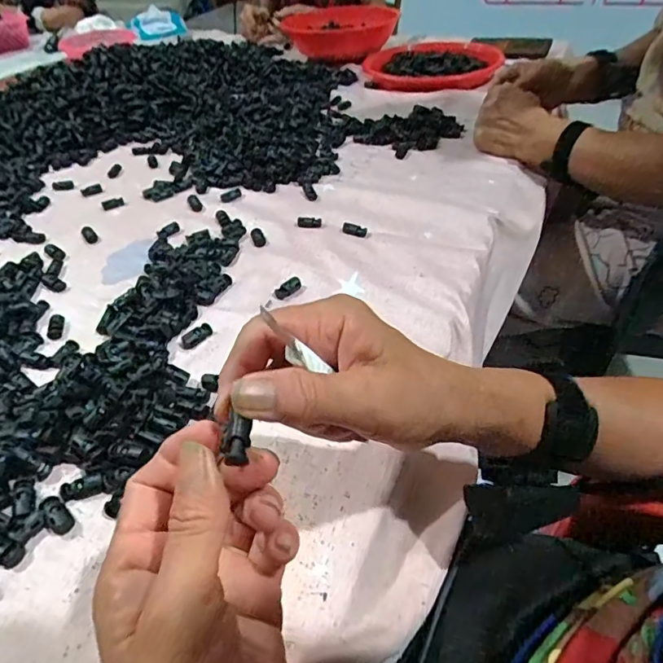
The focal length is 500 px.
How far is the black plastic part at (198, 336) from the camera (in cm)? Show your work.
Edge pixels: (180, 346), (210, 326)
Physical size ≈ 3.2 cm
Apparent size = √((210 − 180)² + (346 − 326)²) = 36 px
Depth = focal length × physical size ÷ apparent size = 500 × 3.2 ÷ 36 = 44.4 cm
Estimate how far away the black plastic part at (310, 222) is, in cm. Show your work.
Edge pixels: (296, 222), (322, 223)
Physical size ≈ 2.9 cm
Apparent size = √((322 − 296)² + (223 − 222)²) = 26 px
Depth = focal length × physical size ÷ apparent size = 500 × 2.9 ÷ 26 = 55.8 cm
